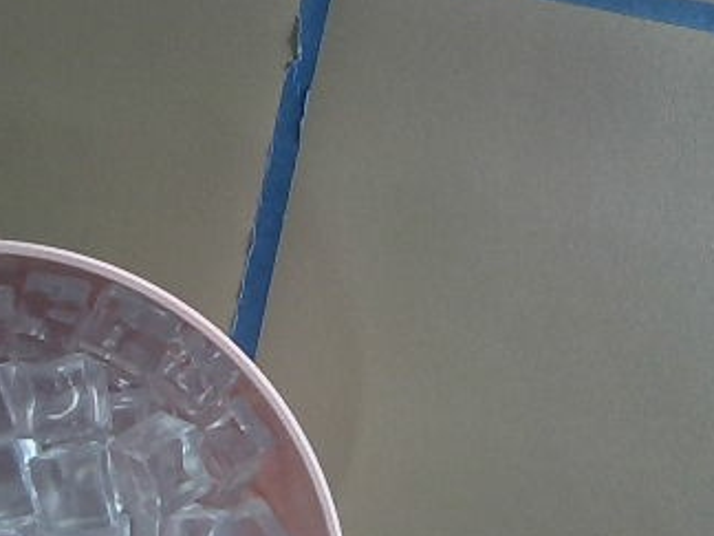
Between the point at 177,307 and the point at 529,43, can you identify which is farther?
the point at 529,43

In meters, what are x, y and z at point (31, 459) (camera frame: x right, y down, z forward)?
(-0.099, 0.058, 0.306)

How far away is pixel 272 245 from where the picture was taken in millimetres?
365

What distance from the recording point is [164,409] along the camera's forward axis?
31.0 centimetres

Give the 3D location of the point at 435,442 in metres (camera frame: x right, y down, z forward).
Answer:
(0.028, 0.063, 0.376)

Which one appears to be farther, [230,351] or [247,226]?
[247,226]

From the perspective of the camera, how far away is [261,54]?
0.36m

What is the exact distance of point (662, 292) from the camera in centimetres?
37.6

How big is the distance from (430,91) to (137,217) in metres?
0.11

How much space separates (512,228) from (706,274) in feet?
0.23

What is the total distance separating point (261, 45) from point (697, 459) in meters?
0.22

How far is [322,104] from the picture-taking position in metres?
0.36

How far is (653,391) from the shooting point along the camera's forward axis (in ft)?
1.25

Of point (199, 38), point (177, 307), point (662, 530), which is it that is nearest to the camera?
point (177, 307)

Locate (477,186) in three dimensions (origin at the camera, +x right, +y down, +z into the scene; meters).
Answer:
(0.043, -0.029, 0.368)

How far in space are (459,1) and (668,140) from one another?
0.293 ft

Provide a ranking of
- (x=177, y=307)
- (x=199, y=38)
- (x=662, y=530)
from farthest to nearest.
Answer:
1. (x=662, y=530)
2. (x=199, y=38)
3. (x=177, y=307)

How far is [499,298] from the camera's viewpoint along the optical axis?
0.37 m

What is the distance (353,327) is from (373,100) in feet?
0.27

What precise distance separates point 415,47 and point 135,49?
0.327 feet

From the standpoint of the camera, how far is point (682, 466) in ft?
1.26

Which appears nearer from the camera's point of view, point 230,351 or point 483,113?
point 230,351

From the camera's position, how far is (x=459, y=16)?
1.187ft
